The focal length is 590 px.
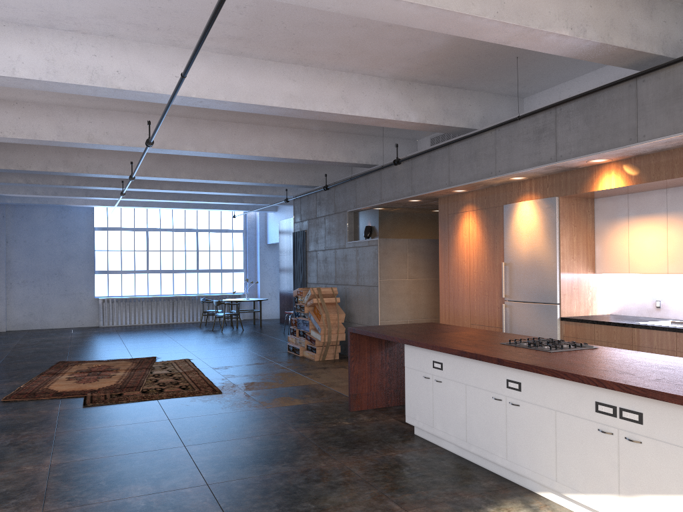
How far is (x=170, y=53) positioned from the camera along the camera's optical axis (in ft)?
20.2

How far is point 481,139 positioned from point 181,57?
11.9 ft

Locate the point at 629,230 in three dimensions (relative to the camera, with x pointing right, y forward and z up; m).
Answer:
(2.94, 6.62, 0.43)

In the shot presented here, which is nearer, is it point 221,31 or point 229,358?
point 221,31

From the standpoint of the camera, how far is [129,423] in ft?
20.8

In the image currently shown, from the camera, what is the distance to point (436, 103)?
756cm

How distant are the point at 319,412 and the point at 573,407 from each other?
353 cm

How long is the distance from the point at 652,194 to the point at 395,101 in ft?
10.3

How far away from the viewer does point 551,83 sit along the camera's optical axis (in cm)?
754

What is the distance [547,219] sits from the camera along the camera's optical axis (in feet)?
22.8

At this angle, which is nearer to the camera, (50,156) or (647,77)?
(647,77)

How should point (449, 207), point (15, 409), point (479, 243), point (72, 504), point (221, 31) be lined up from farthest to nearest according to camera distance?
point (449, 207) → point (479, 243) → point (15, 409) → point (221, 31) → point (72, 504)

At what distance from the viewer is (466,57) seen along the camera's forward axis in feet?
21.5

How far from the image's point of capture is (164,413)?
6754mm

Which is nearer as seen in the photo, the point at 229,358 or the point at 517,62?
the point at 517,62

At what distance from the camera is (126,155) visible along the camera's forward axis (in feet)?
37.0

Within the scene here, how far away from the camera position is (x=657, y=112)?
510 centimetres

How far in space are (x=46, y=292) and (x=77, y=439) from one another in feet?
43.3

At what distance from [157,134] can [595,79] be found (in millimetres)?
6131

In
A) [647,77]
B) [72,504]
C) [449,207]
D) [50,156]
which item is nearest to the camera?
[72,504]

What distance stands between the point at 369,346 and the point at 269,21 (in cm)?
361

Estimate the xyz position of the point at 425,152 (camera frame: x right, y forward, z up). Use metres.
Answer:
(0.83, 8.33, 1.64)

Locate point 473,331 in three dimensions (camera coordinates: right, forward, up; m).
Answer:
(1.12, 6.22, -0.65)
